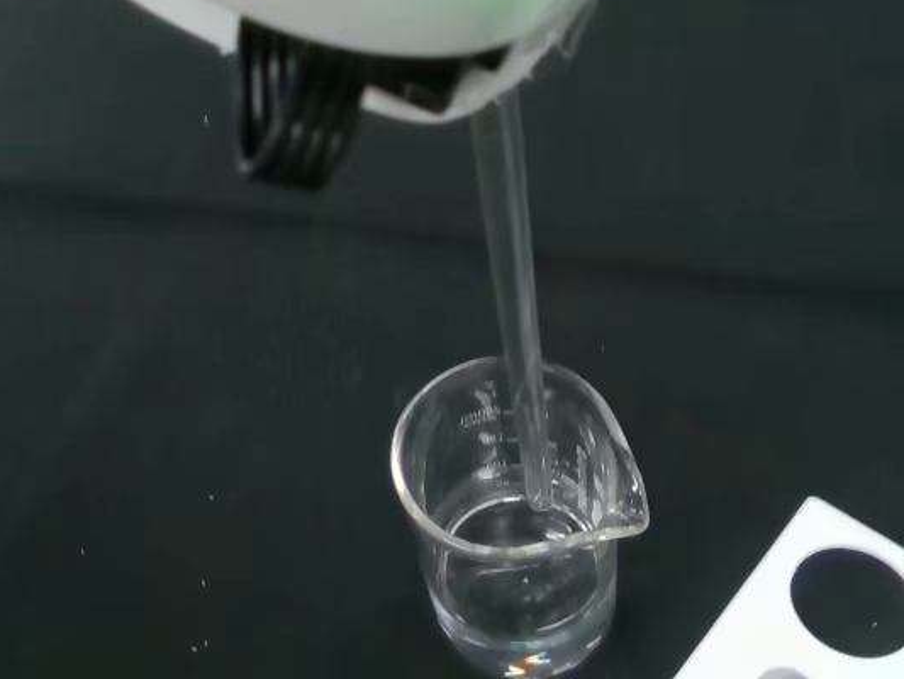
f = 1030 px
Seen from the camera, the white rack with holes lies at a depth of 26.4 cm.
